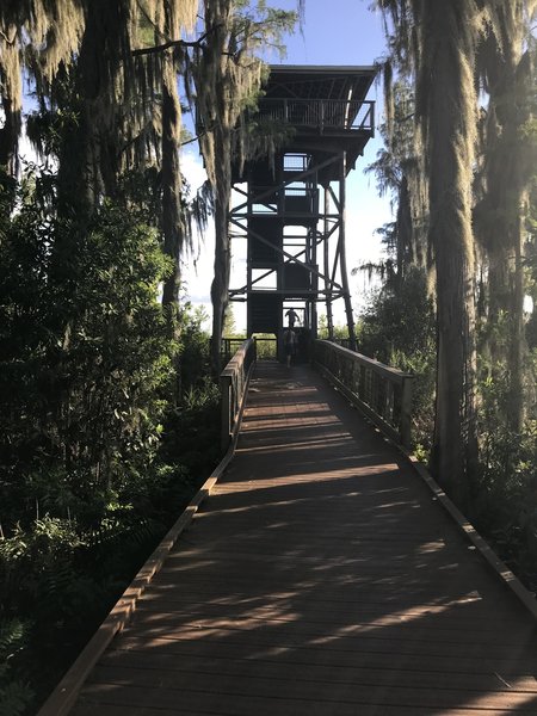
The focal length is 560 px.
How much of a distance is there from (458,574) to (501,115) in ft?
22.8

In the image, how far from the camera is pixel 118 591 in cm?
484

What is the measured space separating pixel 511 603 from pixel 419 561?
2.66 feet

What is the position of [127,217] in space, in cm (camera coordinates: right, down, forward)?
(-153, -151, 602)

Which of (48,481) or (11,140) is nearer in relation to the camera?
(48,481)

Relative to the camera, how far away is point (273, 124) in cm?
1677

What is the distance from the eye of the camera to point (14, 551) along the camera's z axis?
465 centimetres

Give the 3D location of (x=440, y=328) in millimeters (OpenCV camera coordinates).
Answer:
(2165, -367, 7012)

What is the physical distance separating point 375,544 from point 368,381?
6.22m

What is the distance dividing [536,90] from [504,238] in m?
2.08

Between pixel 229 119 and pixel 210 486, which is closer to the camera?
pixel 210 486

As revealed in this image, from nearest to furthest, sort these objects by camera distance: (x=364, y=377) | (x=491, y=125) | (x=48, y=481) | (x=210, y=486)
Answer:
1. (x=48, y=481)
2. (x=210, y=486)
3. (x=491, y=125)
4. (x=364, y=377)

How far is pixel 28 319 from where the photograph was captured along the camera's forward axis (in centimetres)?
524

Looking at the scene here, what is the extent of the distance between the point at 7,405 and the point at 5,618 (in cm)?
205

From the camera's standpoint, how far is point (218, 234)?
49.1 feet

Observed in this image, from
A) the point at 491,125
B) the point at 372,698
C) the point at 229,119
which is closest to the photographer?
the point at 372,698

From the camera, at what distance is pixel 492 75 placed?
855 cm

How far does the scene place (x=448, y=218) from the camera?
674 cm

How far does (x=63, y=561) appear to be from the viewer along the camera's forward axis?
4.89m

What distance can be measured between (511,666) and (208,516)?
3.09 m

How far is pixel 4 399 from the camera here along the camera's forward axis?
5.34 m

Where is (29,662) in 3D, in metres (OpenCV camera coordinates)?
(-1.75, 2.23, 4.08)
